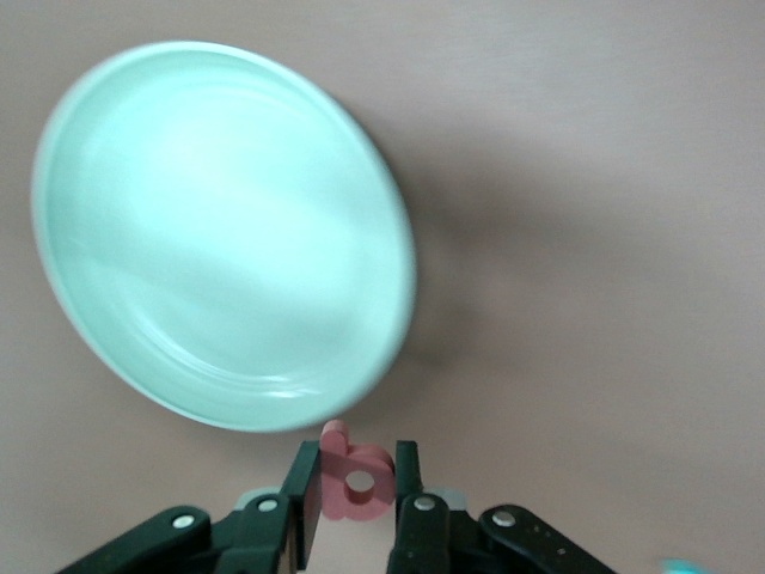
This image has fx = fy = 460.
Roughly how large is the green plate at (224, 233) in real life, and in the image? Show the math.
Physical size ≈ 19.7 cm
Edge pixels: (74, 86), (372, 384)
Size in the image = √((372 - 74)² + (384 - 86)²) = 421 px
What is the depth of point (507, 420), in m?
0.261
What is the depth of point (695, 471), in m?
0.253
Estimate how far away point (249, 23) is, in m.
0.211
